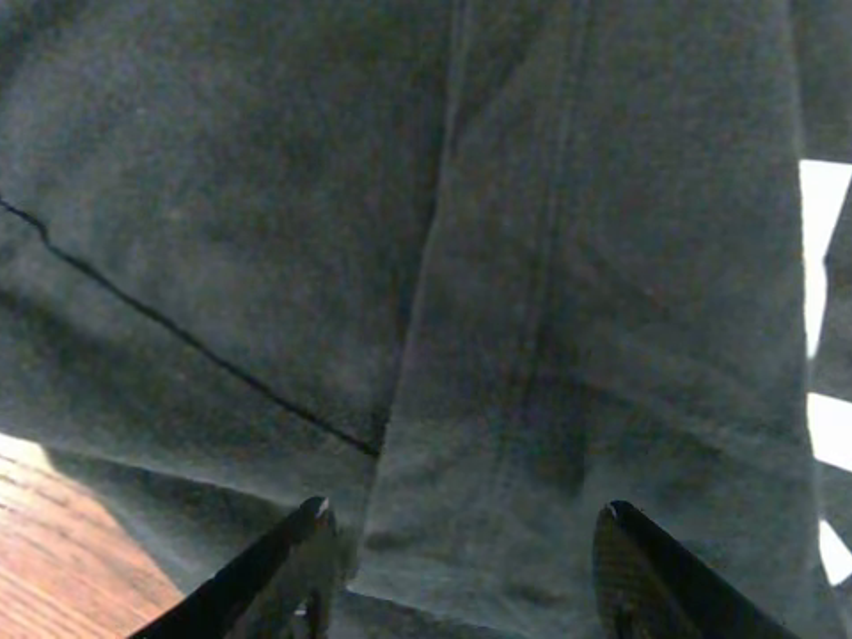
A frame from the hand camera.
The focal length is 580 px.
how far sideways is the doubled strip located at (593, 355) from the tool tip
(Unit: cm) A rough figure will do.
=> Right by 3 centimeters.
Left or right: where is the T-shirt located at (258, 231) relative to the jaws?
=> Left.
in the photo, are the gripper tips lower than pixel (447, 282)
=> Yes.
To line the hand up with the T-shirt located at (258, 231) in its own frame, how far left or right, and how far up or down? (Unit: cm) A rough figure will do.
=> Left by 4 centimeters, then up by 4 centimeters.
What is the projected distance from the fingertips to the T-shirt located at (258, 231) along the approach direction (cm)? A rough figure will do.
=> 5 centimeters.
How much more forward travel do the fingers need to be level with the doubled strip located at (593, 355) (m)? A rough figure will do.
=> 0.03 meters.
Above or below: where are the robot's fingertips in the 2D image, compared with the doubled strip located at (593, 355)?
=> Below.
